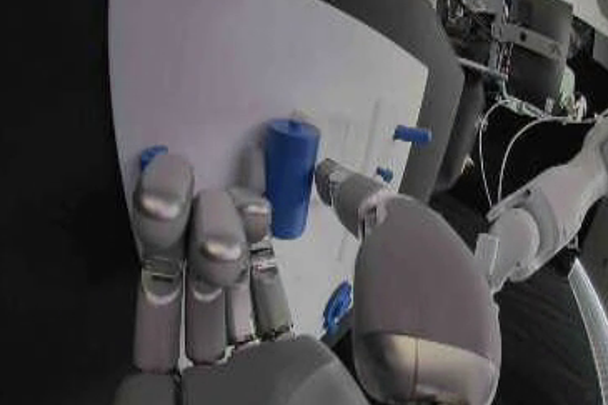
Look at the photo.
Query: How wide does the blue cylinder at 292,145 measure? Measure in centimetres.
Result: around 2.9 cm
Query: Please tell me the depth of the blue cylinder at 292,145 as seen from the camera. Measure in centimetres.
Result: around 12.8 cm
